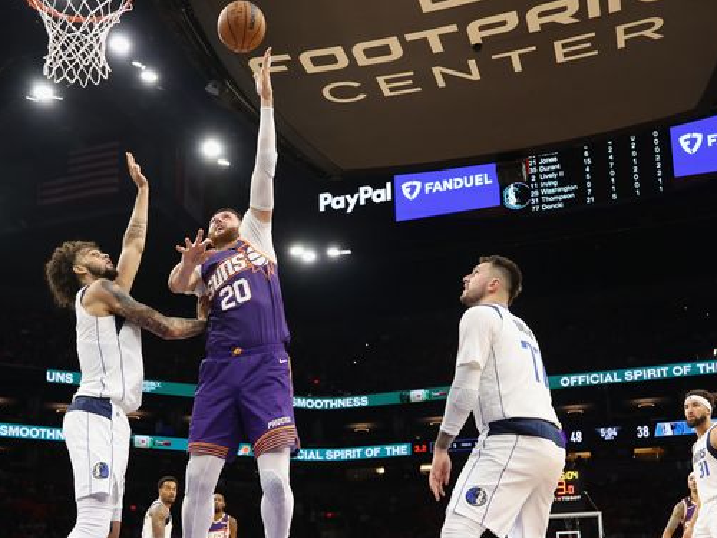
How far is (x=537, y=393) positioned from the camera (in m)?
5.14

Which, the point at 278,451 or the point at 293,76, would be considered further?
the point at 293,76

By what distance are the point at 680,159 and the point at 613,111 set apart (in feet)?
41.7

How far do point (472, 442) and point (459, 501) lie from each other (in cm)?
2724

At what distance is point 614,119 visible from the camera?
974 centimetres

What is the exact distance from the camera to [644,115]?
981 cm

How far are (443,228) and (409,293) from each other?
802 cm

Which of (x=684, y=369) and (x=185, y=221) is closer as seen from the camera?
(x=185, y=221)

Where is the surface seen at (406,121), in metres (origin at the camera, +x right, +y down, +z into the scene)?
(0.48, -1.49, 9.88)

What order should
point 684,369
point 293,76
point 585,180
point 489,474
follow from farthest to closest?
point 684,369 → point 585,180 → point 293,76 → point 489,474

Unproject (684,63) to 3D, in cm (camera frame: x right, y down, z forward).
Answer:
(308, -193, 931)

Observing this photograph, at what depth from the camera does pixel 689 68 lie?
934cm

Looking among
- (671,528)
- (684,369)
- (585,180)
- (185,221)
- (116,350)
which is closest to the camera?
(116,350)

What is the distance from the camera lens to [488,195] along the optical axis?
22777mm

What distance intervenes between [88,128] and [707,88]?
18.0m

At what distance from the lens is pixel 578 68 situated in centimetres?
921

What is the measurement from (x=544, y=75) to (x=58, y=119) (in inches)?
650

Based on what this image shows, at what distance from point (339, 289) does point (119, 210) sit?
11728mm

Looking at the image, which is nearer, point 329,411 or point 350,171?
point 350,171

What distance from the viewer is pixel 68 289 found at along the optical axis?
6.37 metres

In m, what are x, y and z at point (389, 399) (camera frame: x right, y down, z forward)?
(1.11, 4.69, 34.72)

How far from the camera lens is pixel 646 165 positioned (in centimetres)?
2142

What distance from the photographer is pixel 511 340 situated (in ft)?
16.9
